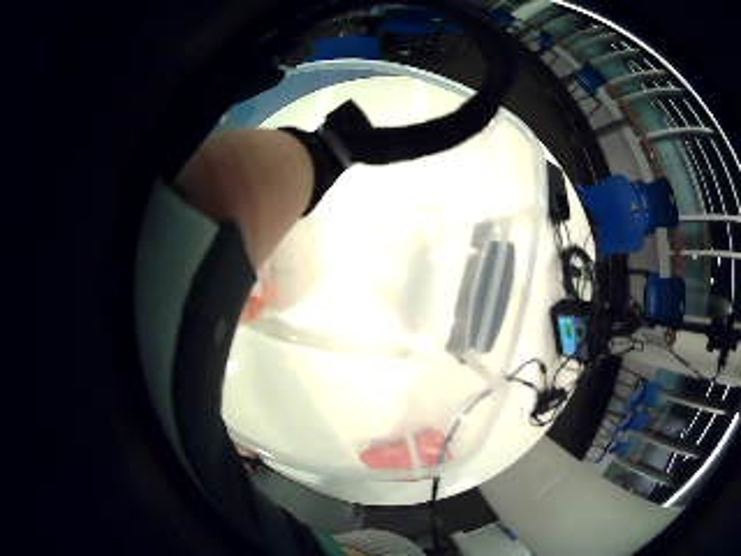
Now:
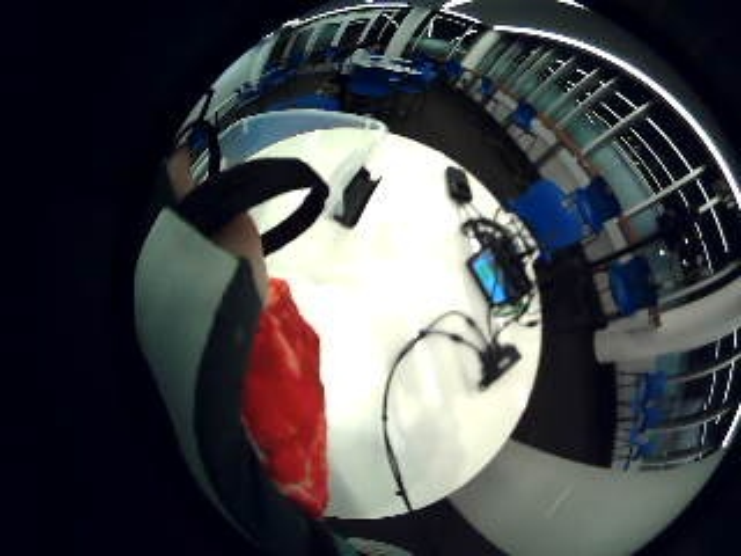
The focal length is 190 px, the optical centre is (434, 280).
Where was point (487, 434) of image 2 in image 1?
[522, 442]
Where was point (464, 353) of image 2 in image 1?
[528, 391]
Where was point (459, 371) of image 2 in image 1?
[520, 408]
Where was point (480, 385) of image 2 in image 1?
[530, 415]
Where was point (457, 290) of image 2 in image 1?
[538, 344]
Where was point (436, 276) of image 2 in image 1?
[525, 335]
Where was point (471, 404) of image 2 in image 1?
[520, 427]
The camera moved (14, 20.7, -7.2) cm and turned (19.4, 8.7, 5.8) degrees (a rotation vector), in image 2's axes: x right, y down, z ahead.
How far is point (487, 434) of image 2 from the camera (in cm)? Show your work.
Match in image 1: (522, 442)
Lens distortion: too large to triangulate
Estimated depth ≈ 30.3 cm
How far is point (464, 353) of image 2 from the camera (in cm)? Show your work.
Match in image 1: (528, 391)
Lens distortion: too large to triangulate
Estimated depth ≈ 34.5 cm
